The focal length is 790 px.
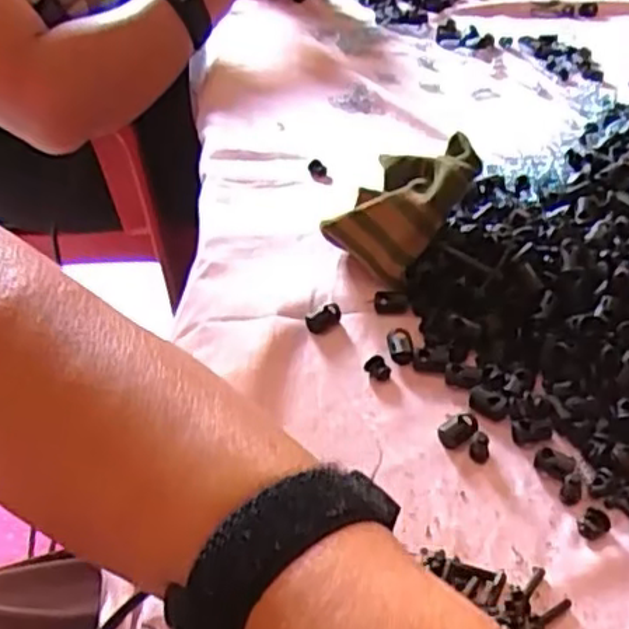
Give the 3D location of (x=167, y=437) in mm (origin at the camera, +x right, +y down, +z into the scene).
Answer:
(-40, 34, 229)

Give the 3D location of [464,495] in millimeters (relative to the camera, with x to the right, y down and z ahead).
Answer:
(73, 87, 378)

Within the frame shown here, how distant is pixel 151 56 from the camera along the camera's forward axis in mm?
674

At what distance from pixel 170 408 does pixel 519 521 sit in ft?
0.656

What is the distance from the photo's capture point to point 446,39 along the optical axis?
762 mm

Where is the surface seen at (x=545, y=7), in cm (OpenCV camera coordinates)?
(24.6, -32.7, 81.4)

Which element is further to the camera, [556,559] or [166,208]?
[166,208]

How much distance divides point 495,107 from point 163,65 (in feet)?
0.923

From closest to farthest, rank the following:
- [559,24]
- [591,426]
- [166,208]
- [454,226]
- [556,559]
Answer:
[556,559] < [591,426] < [454,226] < [559,24] < [166,208]

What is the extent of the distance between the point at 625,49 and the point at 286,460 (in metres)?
0.659

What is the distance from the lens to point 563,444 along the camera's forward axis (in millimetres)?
388

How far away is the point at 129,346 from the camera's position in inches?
9.84

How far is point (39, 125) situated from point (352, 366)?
0.377 m

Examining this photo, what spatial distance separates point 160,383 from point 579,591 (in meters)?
0.210

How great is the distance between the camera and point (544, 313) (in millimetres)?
430

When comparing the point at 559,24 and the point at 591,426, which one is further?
the point at 559,24

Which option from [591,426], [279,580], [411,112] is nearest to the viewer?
[279,580]

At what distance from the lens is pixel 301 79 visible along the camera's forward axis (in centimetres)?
71.5

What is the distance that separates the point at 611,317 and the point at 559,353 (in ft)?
0.113

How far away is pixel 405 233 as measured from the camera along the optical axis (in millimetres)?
477

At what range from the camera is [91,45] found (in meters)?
0.662

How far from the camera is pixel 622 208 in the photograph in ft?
1.655

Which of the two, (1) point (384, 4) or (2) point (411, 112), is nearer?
(2) point (411, 112)
